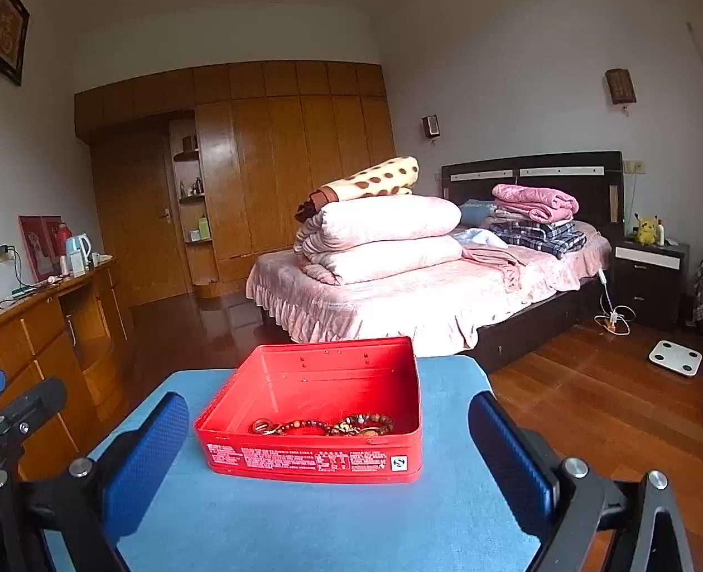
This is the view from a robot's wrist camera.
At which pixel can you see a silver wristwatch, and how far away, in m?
This photo doesn't show any silver wristwatch.
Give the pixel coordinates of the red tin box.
(318, 458)
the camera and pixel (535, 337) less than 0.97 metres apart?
nope
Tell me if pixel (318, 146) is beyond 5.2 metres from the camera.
nope
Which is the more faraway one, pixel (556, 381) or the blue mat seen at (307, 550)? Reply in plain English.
Pixel (556, 381) is the farther one.
